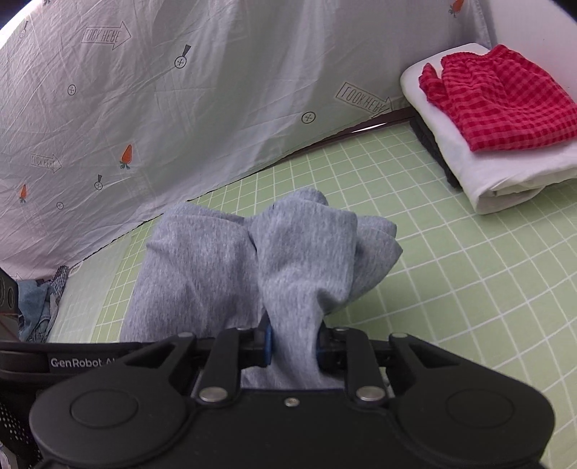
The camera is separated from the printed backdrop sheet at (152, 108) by 18.6 inches.
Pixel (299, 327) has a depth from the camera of 4.5 inches.
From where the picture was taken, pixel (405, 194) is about 14.5 inches away.
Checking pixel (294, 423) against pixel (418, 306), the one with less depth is pixel (294, 423).
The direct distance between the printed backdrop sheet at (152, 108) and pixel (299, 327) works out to 23.2 inches.
